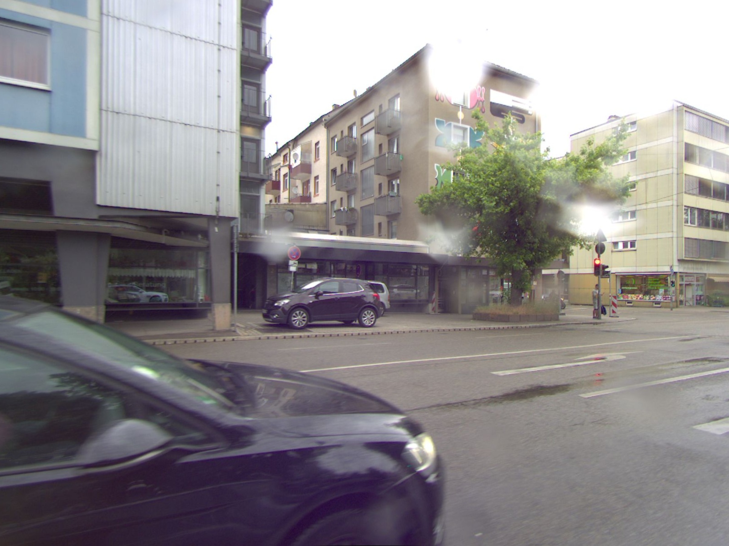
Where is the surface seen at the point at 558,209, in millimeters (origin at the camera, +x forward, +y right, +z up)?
(21172, 9214, 2892)

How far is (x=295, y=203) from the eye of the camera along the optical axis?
3925cm

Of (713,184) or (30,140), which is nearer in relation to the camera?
(30,140)

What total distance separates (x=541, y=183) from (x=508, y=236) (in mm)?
3198

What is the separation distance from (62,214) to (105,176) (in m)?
1.44

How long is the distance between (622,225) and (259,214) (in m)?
40.6

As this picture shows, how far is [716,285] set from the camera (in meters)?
47.7

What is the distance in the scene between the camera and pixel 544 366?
7.58 metres

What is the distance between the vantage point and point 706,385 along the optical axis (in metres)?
6.36

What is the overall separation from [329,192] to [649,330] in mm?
30201

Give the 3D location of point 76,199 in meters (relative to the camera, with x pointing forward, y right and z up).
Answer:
(11.55, -7.35, 1.81)

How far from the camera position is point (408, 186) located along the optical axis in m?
29.3

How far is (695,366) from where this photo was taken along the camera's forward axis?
7.68m

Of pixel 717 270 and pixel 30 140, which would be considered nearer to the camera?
pixel 30 140

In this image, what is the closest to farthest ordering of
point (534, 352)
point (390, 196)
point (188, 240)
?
point (534, 352) → point (188, 240) → point (390, 196)

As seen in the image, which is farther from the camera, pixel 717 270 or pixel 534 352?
pixel 717 270

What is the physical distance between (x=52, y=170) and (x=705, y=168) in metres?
55.3

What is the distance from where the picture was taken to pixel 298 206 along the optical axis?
39.4 meters

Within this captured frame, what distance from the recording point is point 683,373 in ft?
23.6

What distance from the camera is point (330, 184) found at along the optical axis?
3984 centimetres

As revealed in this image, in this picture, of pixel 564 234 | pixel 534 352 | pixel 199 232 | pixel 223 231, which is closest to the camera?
pixel 534 352

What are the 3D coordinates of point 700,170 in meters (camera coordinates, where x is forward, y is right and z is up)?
(45.10, 34.11, 10.00)

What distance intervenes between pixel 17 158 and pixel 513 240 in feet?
59.3
